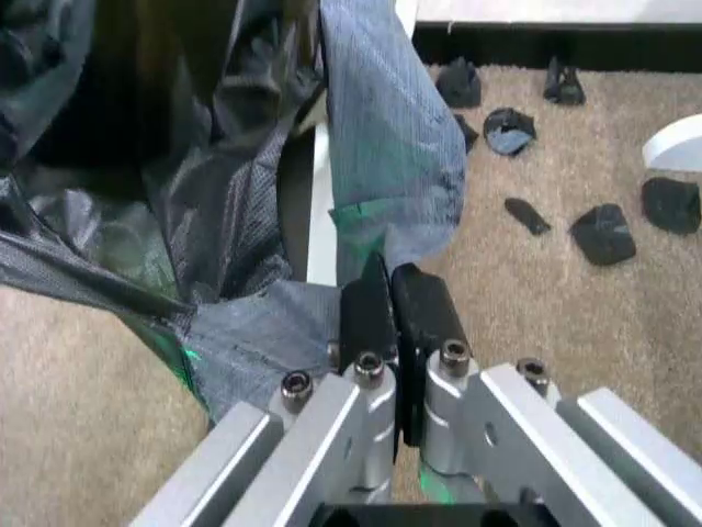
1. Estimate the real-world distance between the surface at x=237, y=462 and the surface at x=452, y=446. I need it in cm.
Around 5.2cm.
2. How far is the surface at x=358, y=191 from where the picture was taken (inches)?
5.5in, roughly.
